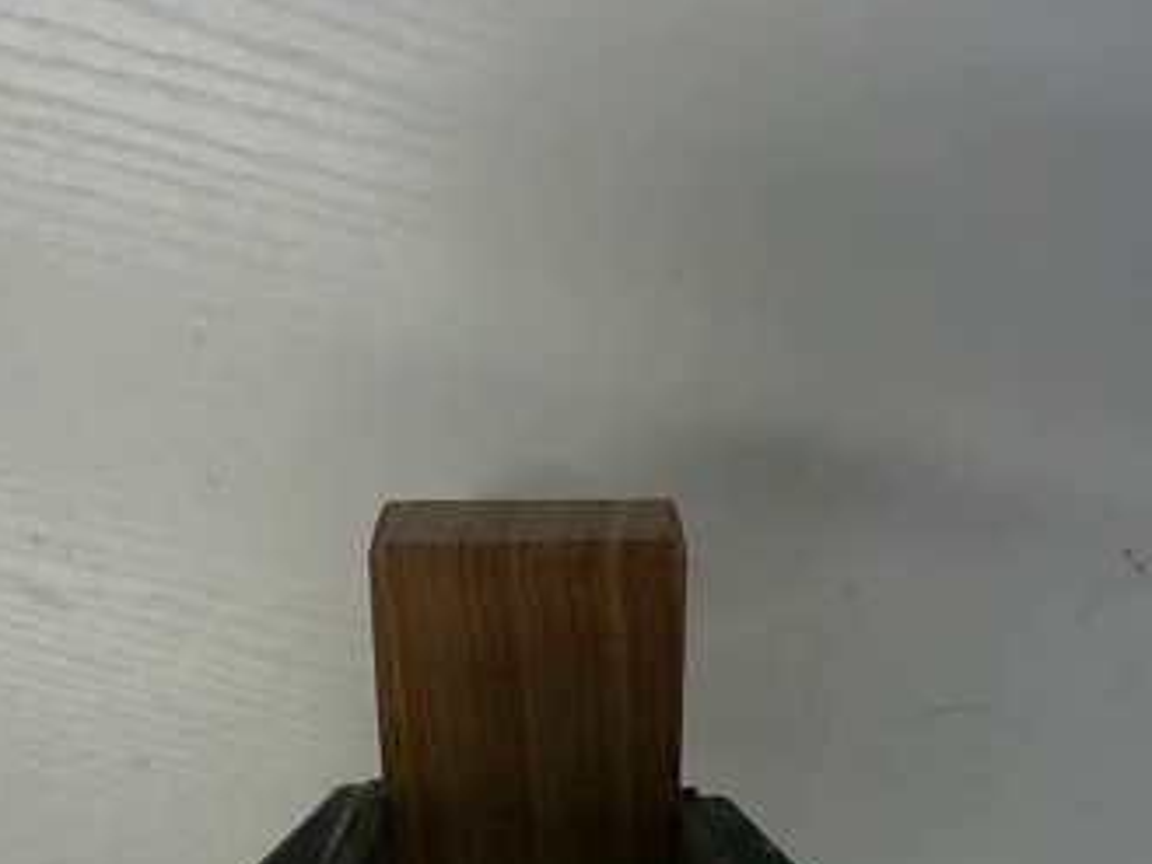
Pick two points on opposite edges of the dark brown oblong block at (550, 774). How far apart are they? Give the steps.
Actual size ≈ 2.9 cm
Endpoints: (386, 774), (677, 774)
Size in pixels = 677 - 386 = 291 px
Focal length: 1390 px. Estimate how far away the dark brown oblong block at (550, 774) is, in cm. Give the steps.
Depth = focal length · actual size / size in pixels = 1390 · 2.9 / 291 = 13.9 cm
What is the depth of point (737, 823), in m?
0.129
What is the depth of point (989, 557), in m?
0.252
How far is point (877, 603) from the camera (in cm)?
25.4
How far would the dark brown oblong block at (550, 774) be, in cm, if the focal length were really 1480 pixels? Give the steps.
Depth = focal length · actual size / size in pixels = 1480 · 2.9 / 291 = 14.7 cm
